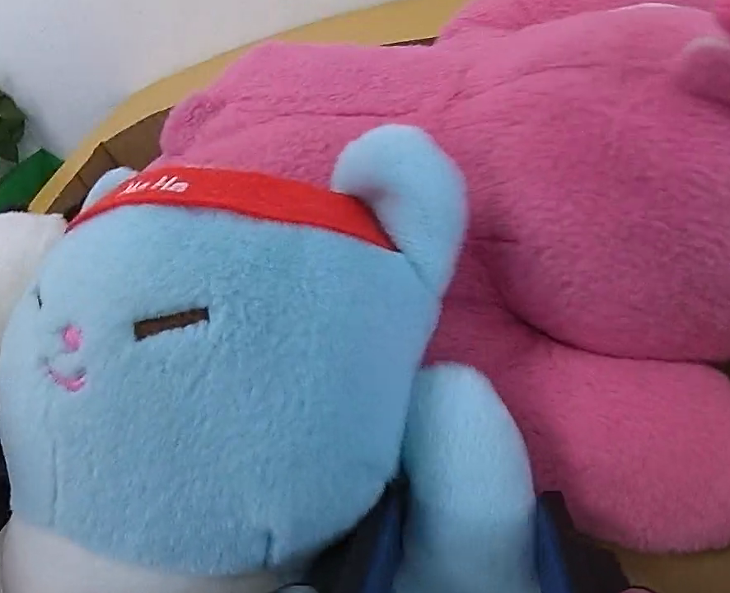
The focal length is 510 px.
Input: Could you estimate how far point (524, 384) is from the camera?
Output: 148 millimeters
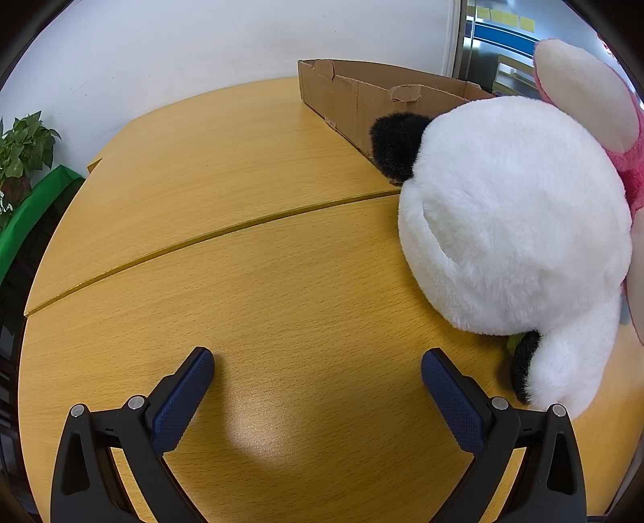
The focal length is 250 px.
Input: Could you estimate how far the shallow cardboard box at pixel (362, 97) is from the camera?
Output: 192 millimeters
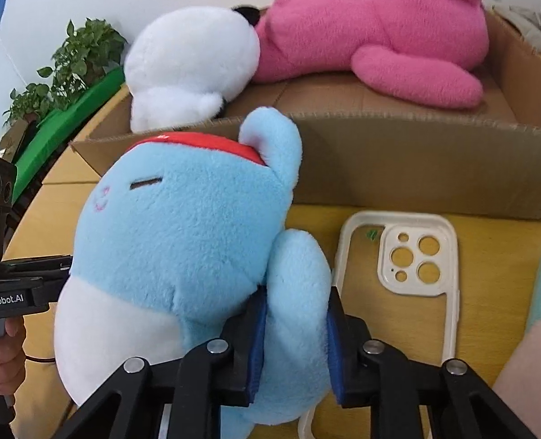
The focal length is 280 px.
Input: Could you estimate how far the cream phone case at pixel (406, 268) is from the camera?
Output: 154 millimeters
